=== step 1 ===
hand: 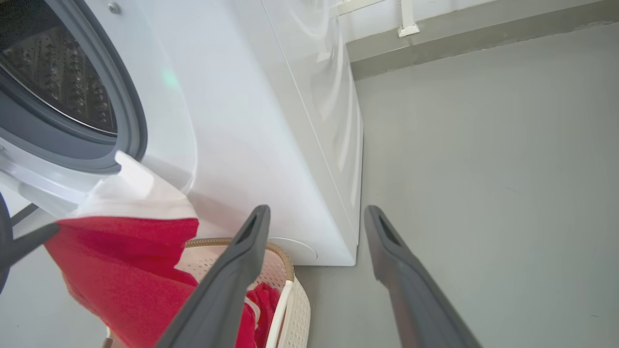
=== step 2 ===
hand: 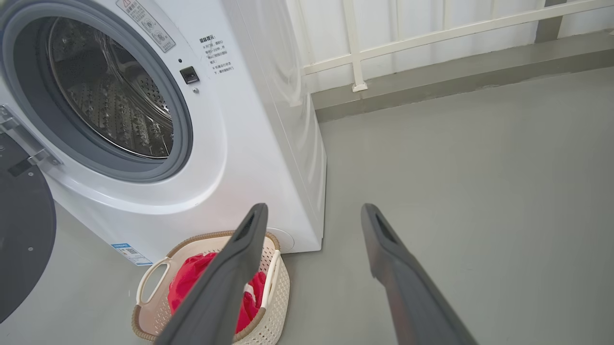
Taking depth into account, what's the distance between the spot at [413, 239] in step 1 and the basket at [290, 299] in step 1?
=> I'd say 10.2 inches.
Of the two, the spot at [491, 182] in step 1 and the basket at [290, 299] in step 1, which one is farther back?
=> The spot at [491, 182] in step 1 is the more distant one.
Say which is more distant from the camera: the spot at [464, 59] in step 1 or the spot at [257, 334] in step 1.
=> The spot at [464, 59] in step 1 is the farther one.
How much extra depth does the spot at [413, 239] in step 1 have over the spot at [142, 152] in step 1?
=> Something like 5.1 inches.
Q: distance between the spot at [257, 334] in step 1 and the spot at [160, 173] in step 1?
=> Best guess: 10.9 inches.
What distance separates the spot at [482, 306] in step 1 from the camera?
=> Depth: 13.1 inches.
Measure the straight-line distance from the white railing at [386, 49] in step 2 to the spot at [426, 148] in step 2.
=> Roughly 24.3 inches in a straight line.
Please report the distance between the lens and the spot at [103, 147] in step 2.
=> About 21.1 inches.
